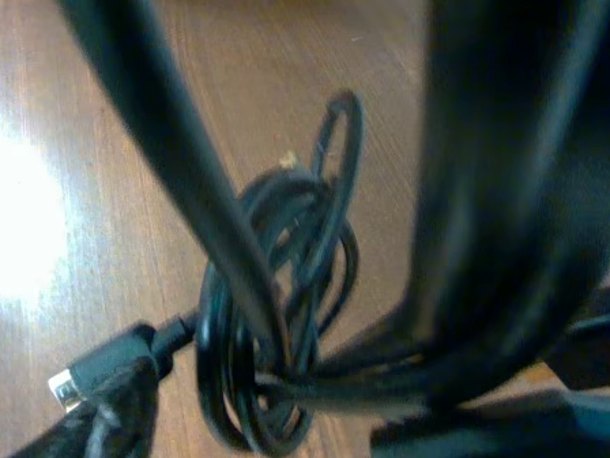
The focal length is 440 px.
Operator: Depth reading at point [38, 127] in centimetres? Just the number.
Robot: 45.1
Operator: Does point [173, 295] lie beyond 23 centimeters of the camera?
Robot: yes
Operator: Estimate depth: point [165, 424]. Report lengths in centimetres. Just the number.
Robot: 30.6
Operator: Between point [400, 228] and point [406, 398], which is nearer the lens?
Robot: point [406, 398]
